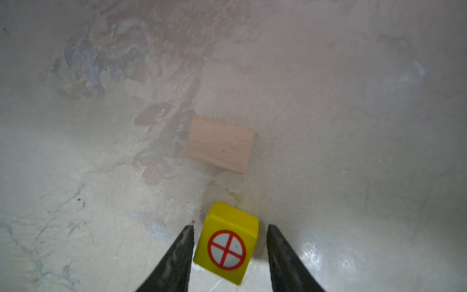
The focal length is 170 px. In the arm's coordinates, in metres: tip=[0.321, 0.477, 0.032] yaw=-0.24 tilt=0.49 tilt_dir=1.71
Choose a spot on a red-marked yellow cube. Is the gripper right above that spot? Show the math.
Red-marked yellow cube: pixel (227, 249)
Spot straight below the gripper: (229, 237)
Error right in the image ≈ 0.001 m
Error up in the image ≈ -0.001 m
Image right, in the arm's axes = (cos(yaw), sin(yaw)) = (cos(-0.24), sin(-0.24)) = (0.971, -0.238)
Image up, in the arm's axes = (-sin(yaw), cos(yaw)) = (0.238, 0.971)
Move = error right × image right + error up × image up = 0.001 × (0.971, -0.238) + (-0.001) × (0.238, 0.971) = (0.001, -0.001) m
Target = tip + move = (0.321, 0.477) + (0.001, -0.001) = (0.322, 0.476) m
Distance to move = √(0.001² + (-0.001)²) = 0.001 m
Lined up (within 0.02 m)? 0.001 < 0.02, so yes
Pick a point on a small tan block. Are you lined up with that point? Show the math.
Small tan block: pixel (220, 144)
Spot straight below the gripper: (229, 237)
Error right in the image ≈ 0.000 m
Error up in the image ≈ 0.050 m
Image right, in the arm's axes = (cos(yaw), sin(yaw)) = (cos(-0.24), sin(-0.24)) = (0.971, -0.238)
Image up, in the arm's axes = (-sin(yaw), cos(yaw)) = (0.238, 0.971)
Move = error right × image right + error up × image up = 0.000 × (0.971, -0.238) + 0.050 × (0.238, 0.971) = (0.012, 0.049) m
Target = tip + move = (0.321, 0.477) + (0.012, 0.049) = (0.333, 0.526) m
Distance to move = √(0.012² + 0.049²) = 0.050 m
Lined up (within 0.02 m)? 0.050 ≥ 0.02, so no
